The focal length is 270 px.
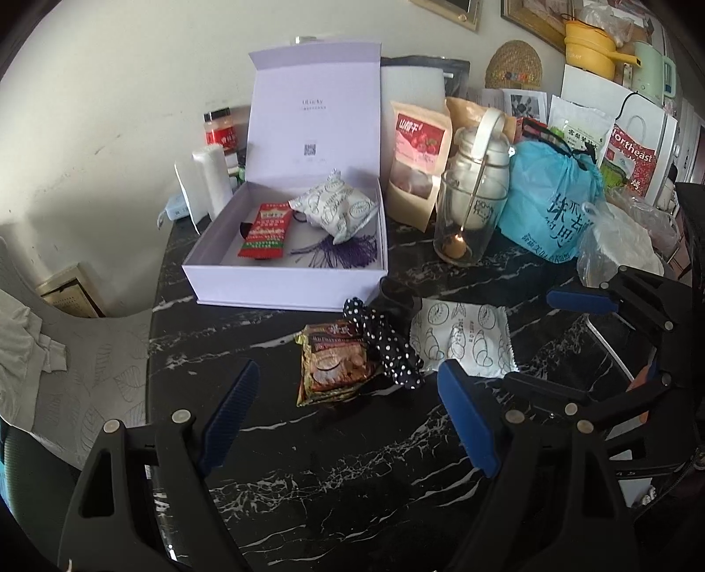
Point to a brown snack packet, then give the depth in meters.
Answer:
(333, 368), 0.199 meters

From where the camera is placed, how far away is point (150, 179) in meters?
0.504

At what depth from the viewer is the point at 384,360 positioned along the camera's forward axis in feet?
0.703

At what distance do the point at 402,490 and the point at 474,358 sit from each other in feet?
0.427

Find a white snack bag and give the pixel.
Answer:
(337, 207)

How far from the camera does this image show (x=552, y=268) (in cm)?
35.3

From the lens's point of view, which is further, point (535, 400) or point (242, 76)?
point (242, 76)

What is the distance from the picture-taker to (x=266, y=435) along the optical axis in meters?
0.200

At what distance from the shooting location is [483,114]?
35.6cm

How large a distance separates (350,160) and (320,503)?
446mm

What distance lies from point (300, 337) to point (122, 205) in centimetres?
66.0

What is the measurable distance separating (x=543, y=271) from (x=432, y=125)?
0.912 ft

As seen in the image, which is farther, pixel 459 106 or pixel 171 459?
pixel 459 106

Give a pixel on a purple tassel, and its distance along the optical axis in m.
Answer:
(348, 255), 0.352 m

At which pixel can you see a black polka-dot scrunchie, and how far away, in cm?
(388, 341), 21.7 cm

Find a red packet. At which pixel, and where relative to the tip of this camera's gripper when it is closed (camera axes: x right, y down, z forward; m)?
[265, 231], offset (-0.115, -0.107, 0.227)

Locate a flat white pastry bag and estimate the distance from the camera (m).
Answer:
(463, 337), 0.223 m

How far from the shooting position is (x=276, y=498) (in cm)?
16.1

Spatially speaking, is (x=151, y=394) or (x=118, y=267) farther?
(x=118, y=267)

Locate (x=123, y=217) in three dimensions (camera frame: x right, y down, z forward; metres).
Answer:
(-0.609, -0.180, 0.524)

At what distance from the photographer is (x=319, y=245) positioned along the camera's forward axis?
0.369 m

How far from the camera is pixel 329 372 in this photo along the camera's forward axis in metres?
0.197

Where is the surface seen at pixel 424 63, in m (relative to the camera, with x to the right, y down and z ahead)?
(0.150, -0.442, 0.392)
